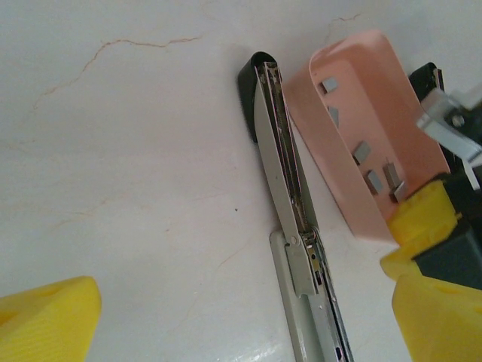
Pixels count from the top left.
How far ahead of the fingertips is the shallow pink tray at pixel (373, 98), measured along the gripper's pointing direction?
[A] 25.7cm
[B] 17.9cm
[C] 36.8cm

A

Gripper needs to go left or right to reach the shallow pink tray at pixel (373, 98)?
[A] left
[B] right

B

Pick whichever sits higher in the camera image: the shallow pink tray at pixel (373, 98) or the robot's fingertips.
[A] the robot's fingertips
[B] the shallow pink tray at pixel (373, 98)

B

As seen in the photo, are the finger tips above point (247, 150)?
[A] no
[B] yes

A

